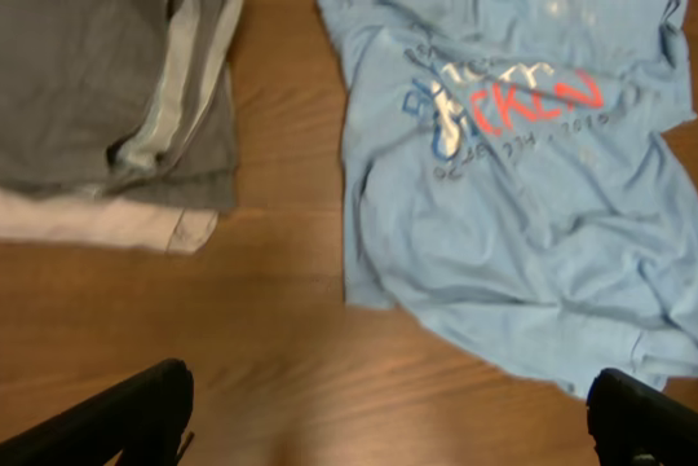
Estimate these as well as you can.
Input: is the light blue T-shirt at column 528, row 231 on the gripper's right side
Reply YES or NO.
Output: YES.
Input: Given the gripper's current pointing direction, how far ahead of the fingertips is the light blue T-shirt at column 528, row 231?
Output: 0.358 metres.
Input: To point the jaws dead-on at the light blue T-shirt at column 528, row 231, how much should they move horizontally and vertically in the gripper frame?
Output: 0.153 metres to the right, 0.134 metres down.
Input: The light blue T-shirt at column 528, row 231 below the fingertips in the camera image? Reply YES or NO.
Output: NO.
